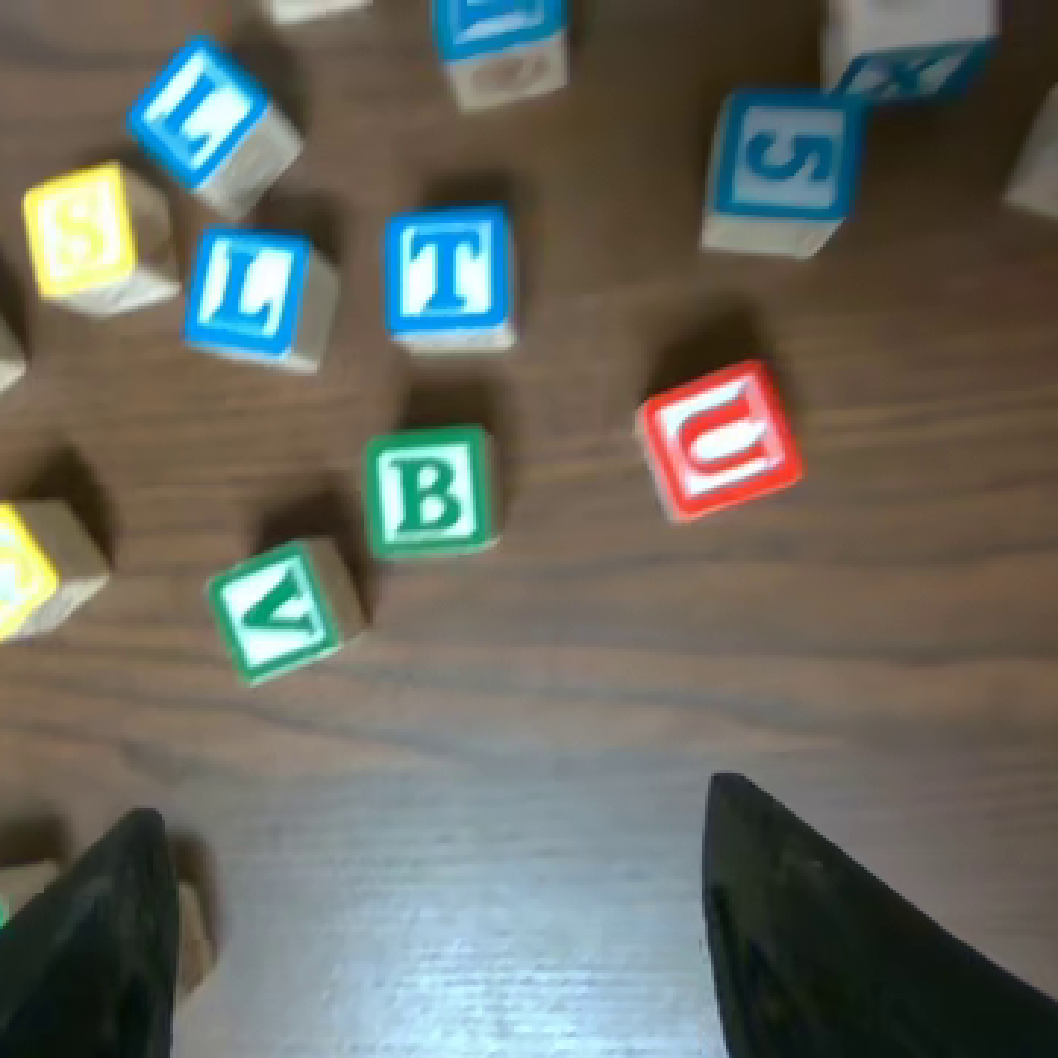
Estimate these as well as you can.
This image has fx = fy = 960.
1. In this wrist photo, which way must the yellow cube seen at (24, 562) be shifted sideways to sit at the horizontal centre?
Right.
2. Is the green block seen at (430, 465) more than 5 centimeters in width?
Nope.
3. Seen from the wrist camera, is moving the yellow block seen at (77, 216) toward the green block seen at (430, 465) a move to the right or to the left?
Right.
4. To bring the green block seen at (430, 465) over to the yellow block seen at (77, 216), does the robot need to move it down or up in the image?
Up.
5. Toward the yellow cube seen at (24, 562) in the image: is the yellow block seen at (77, 216) moved up or down?
Down.
